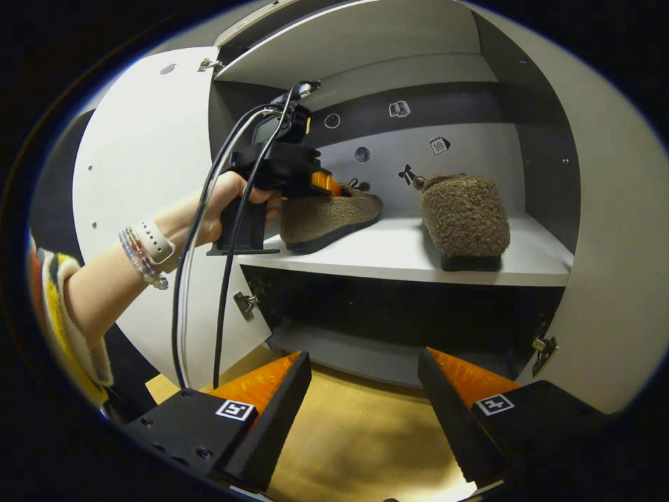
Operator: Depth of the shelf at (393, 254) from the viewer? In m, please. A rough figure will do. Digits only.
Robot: 0.24
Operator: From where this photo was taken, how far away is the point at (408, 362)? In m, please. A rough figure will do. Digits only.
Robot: 0.28
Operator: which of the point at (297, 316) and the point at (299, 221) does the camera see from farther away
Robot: point at (297, 316)
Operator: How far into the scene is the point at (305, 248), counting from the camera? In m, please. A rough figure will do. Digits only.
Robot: 0.30
